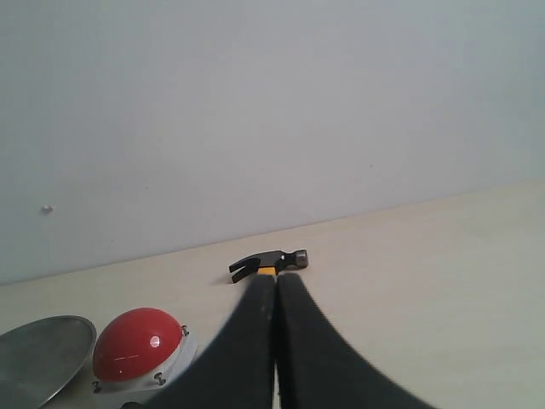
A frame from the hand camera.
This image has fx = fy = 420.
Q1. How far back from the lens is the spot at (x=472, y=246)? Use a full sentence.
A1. From the lens, the spot at (x=472, y=246) is about 54.0 centimetres away.

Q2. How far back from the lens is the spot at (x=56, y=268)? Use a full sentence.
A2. From the lens, the spot at (x=56, y=268) is about 79.5 centimetres away.

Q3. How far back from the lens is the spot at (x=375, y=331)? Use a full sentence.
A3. From the lens, the spot at (x=375, y=331) is about 43.6 centimetres away.

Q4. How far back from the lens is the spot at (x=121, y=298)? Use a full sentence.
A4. From the lens, the spot at (x=121, y=298) is about 63.9 centimetres away.

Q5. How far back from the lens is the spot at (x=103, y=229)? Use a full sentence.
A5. From the lens, the spot at (x=103, y=229) is about 76.1 centimetres away.

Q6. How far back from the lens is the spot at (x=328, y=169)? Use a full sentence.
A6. From the lens, the spot at (x=328, y=169) is about 69.9 centimetres away.

